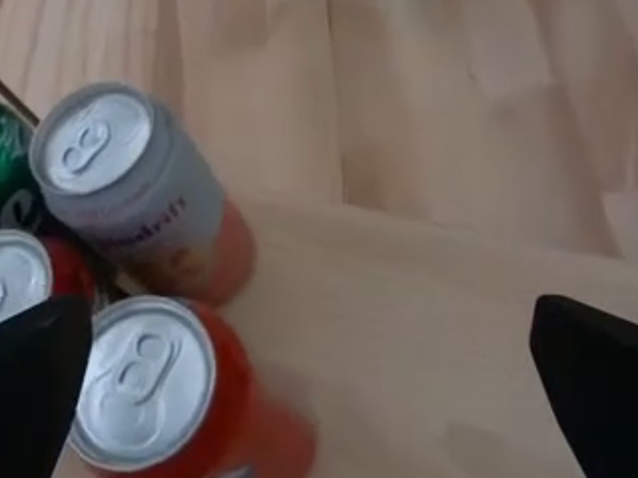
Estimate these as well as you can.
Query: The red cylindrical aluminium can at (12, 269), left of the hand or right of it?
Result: Left
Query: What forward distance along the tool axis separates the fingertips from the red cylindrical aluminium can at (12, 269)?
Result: 12.3 centimeters
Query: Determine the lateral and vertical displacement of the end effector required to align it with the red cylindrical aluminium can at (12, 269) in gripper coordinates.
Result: Left 10.3 centimeters; down 4.6 centimeters
